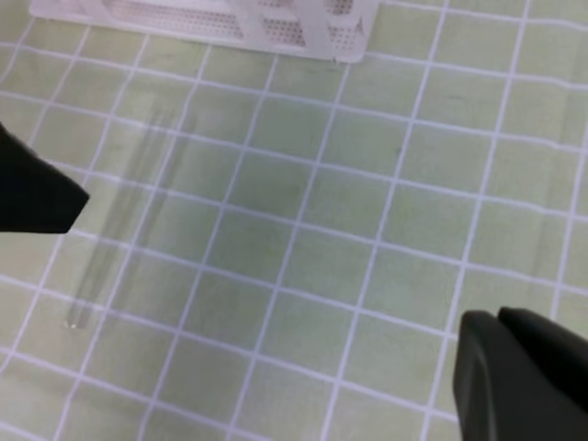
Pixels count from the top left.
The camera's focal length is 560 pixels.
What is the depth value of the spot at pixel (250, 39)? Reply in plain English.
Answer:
Measured from the camera, the spot at pixel (250, 39) is 35.1 cm away.
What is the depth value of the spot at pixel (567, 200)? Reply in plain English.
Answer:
Measured from the camera, the spot at pixel (567, 200) is 30.0 cm away.
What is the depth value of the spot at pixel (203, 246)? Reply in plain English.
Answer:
Measured from the camera, the spot at pixel (203, 246) is 32.9 cm away.
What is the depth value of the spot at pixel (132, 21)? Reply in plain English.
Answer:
Measured from the camera, the spot at pixel (132, 21) is 37.5 cm away.
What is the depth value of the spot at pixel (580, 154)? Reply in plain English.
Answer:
Measured from the camera, the spot at pixel (580, 154) is 30.6 cm away.
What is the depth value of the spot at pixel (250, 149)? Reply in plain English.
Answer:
Measured from the camera, the spot at pixel (250, 149) is 34.3 cm away.
